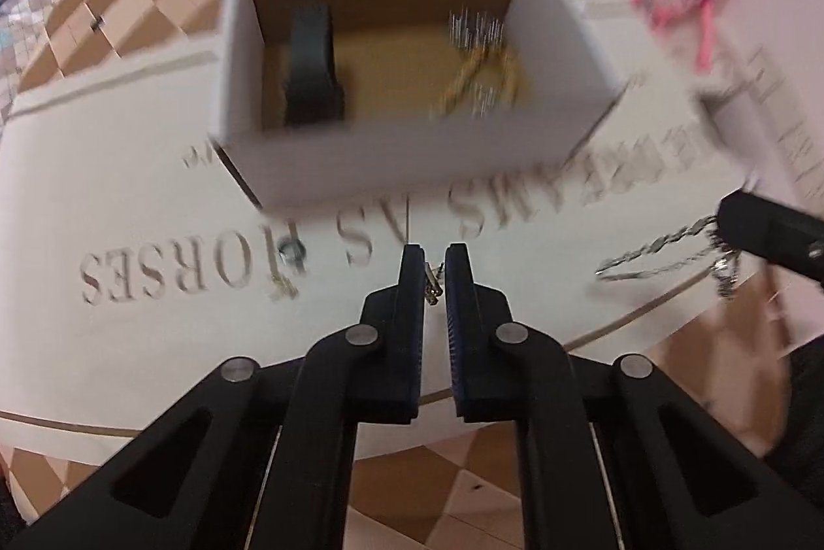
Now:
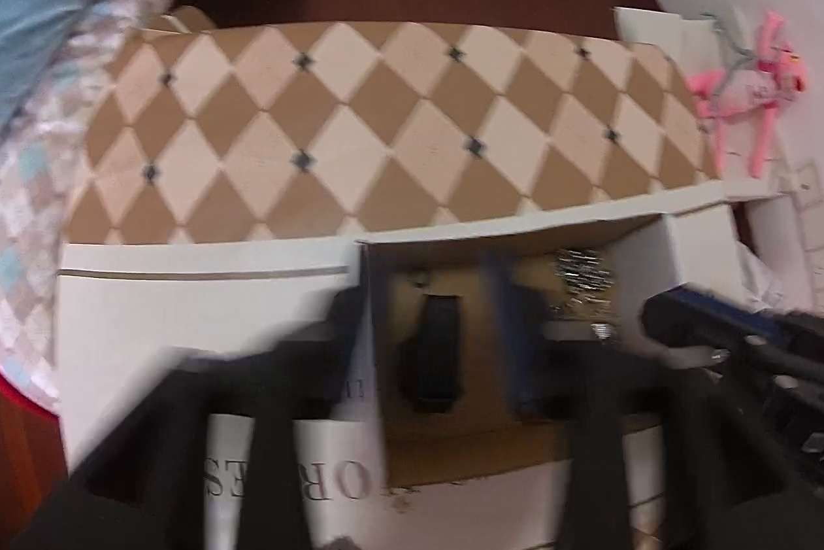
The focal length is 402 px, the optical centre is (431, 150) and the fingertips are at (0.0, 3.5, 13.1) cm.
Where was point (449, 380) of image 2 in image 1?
[318, 69]
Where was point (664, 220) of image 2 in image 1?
out of view
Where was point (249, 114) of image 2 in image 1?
out of view
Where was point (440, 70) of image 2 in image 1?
out of view
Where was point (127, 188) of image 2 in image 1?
[75, 38]
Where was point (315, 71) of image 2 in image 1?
out of view
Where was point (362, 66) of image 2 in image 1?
out of view
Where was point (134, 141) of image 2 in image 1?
[86, 9]
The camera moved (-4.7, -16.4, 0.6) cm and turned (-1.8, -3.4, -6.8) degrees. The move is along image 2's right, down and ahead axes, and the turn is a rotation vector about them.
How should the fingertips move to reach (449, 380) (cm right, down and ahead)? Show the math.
In image 1: (318, 69)
Lens distortion: too large to triangulate
Depth by eye ≈ 17.5 cm
Right of the camera ≈ 0.9 cm
Down from the camera ≈ 11.4 cm
Offset = (right, down, depth) - fingertips = (0.9, 11.4, 17.5) - (0.0, 3.5, 13.1) = (0.9, 7.9, 4.4) cm
Is that point where the fingertips would close? no
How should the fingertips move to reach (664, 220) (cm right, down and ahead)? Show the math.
In image 1: out of view, so can't triangulate
Depth by eye ≈ 20.6 cm
Right of the camera ≈ 13.8 cm
Down from the camera ≈ 4.1 cm
Offset = (right, down, depth) - fingertips = (13.8, 4.1, 20.6) - (0.0, 3.5, 13.1) = (13.8, 0.6, 7.5) cm
Is that point where the fingertips would close? no
